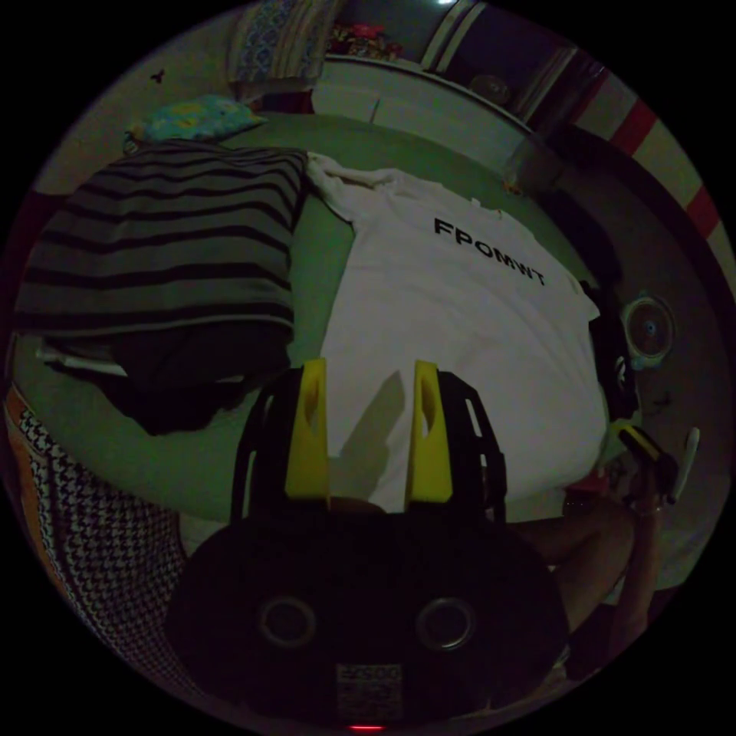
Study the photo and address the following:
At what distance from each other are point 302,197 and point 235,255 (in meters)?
0.353

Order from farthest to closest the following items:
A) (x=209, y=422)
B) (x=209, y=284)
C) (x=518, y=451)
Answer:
(x=518, y=451)
(x=209, y=422)
(x=209, y=284)

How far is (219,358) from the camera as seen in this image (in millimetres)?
206

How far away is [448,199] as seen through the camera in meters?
0.601

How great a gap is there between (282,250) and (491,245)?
2.132 feet

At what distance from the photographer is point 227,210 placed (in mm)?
211

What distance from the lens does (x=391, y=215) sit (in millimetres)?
473

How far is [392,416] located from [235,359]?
9.45 inches

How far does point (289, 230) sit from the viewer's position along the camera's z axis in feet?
0.971

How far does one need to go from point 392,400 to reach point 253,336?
0.226 meters

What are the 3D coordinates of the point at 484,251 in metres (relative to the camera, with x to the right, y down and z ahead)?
(0.344, -0.382, 0.547)

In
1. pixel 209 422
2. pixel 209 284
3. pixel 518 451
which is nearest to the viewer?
pixel 209 284

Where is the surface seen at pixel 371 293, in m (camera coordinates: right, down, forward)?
(-0.003, -0.156, 0.388)

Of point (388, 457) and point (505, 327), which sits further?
point (505, 327)

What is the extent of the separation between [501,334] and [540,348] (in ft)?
0.510

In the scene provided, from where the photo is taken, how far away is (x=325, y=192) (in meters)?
0.408

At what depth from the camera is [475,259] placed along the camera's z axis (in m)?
0.516

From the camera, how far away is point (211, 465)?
265 millimetres

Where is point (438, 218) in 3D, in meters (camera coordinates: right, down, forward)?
(0.196, -0.472, 0.530)

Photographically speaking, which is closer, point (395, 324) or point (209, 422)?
point (209, 422)

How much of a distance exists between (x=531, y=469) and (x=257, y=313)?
59.1 centimetres

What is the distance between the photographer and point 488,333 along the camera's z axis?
43.9cm

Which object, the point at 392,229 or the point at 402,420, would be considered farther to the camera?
the point at 392,229
